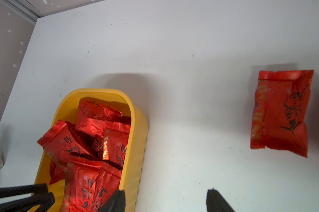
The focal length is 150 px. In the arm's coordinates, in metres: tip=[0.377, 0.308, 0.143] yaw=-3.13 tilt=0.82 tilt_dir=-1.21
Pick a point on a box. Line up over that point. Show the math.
Box: pixel (137, 142)
Going straight down, the gripper lands at: (196, 177)
Error right in the image ≈ -0.073 m
Error up in the image ≈ 0.045 m
Image right, in the arm's axes = (cos(yaw), sin(yaw)) = (cos(-3.13), sin(-3.13)) = (-1.000, -0.012)
Image up, in the arm's axes = (-sin(yaw), cos(yaw)) = (0.012, -1.000)
Move = error right × image right + error up × image up = -0.073 × (-1.000, -0.012) + 0.045 × (0.012, -1.000) = (0.074, -0.044) m
Goal = tip + move = (0.377, 0.308) + (0.074, -0.044) = (0.451, 0.264) m
Distance to move = √(0.074² + (-0.044)²) = 0.086 m
Lined up already (within 0.02 m)? 0.086 ≥ 0.02, so no
